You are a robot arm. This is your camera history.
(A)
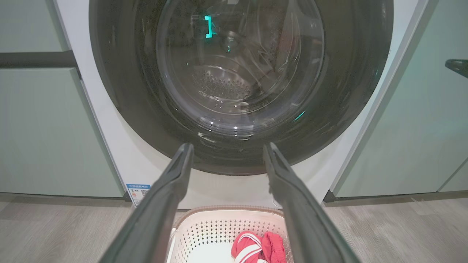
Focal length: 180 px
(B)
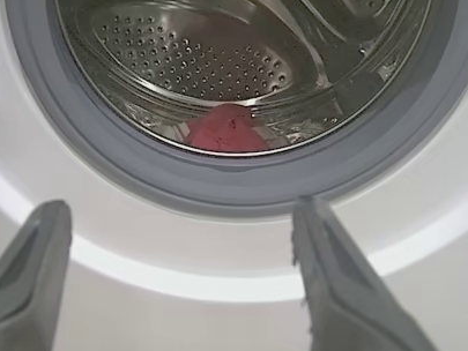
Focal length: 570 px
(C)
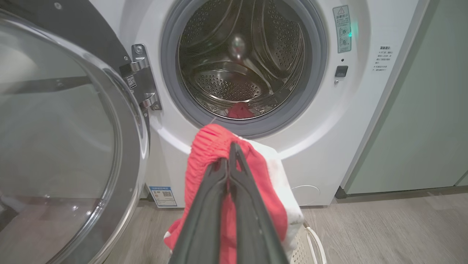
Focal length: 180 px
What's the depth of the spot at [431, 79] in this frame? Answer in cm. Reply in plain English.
That's 36.1 centimeters.
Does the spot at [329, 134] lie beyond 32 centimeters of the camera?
Yes
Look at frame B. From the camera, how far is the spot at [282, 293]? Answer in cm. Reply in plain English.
Approximately 51.7 centimeters.
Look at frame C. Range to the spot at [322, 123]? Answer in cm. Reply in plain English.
The spot at [322, 123] sits about 43.9 centimeters away.
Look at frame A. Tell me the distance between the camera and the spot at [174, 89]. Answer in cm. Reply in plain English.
Its depth is about 37.8 centimeters.
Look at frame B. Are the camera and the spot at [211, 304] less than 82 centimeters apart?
Yes
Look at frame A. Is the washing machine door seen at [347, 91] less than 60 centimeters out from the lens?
Yes
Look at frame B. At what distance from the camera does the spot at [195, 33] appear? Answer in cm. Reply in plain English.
That's 79.0 centimeters.
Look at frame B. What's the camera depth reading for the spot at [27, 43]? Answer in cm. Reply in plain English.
I'd say 39.3 centimeters.
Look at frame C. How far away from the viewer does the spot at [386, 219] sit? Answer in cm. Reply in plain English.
59.0 centimeters, roughly.
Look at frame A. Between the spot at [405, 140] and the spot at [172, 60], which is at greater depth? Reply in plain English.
The spot at [405, 140] is more distant.
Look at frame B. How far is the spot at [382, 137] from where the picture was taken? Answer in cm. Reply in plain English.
Approximately 44.7 centimeters.
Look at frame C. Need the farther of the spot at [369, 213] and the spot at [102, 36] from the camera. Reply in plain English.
Looks like the spot at [369, 213].
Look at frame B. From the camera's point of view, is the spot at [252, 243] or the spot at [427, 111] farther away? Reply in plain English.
The spot at [252, 243] is farther.
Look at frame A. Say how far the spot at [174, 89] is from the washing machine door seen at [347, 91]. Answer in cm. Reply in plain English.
~33.6 centimeters
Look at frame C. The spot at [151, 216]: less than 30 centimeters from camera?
No
